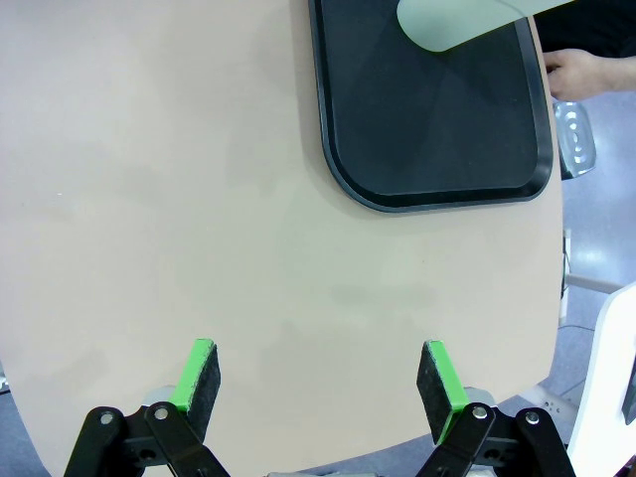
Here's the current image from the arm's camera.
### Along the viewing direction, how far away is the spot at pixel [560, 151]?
The camera is 0.926 m from the spot at pixel [560, 151].

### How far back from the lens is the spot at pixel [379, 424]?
It's 0.327 m away.

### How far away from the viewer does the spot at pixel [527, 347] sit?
Its depth is about 0.372 m.

